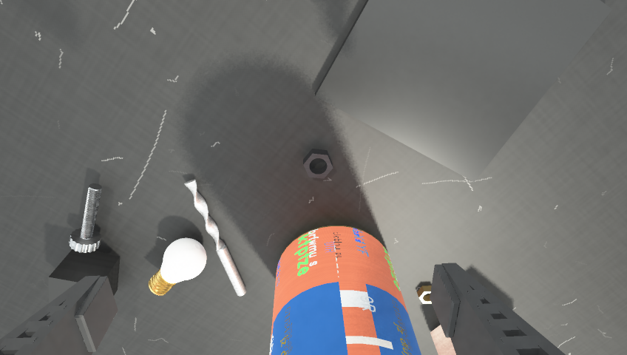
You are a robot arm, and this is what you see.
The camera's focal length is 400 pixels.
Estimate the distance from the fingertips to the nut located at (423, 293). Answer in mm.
141

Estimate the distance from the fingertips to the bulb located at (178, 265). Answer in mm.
98

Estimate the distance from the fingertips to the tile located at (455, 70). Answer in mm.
125

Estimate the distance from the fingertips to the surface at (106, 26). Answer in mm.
135

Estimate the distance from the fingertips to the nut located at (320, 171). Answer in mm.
88

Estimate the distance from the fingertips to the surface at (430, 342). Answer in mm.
181

